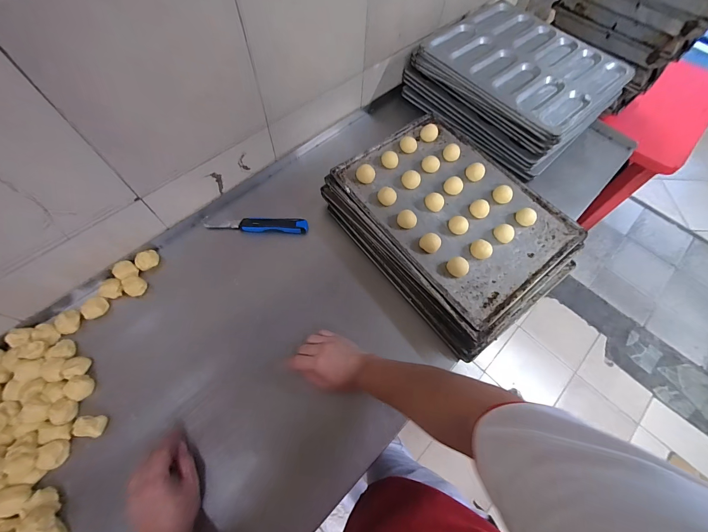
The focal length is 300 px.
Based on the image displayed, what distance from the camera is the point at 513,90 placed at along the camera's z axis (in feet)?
2.296

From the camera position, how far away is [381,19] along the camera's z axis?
701 millimetres

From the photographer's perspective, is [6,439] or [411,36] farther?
[411,36]

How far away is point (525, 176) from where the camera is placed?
0.769m

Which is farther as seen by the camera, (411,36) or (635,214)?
(635,214)

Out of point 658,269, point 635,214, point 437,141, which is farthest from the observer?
point 635,214

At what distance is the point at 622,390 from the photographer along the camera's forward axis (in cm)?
135.9

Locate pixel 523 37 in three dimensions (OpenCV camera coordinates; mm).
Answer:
(449, -605, 794)

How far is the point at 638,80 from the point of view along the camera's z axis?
3.428 feet

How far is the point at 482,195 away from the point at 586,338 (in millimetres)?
1255

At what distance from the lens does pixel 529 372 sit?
1.402 metres

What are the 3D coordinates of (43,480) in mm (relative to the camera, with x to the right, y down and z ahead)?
(-494, 341, 476)

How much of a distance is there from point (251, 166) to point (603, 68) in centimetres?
90.0

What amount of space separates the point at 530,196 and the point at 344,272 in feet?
1.477

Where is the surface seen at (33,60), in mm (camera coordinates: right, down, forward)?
(-400, -256, 373)

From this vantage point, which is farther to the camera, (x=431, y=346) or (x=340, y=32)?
(x=340, y=32)

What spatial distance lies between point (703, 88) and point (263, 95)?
178.3cm

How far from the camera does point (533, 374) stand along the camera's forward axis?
1.399 metres

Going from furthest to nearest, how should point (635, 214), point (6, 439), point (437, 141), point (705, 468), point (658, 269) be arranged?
point (635, 214) > point (658, 269) > point (705, 468) > point (437, 141) > point (6, 439)

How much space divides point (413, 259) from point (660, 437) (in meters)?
1.592

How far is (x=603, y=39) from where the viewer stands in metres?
1.049

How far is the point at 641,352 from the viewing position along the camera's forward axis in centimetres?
146.2

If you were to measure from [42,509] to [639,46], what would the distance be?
185.8 cm
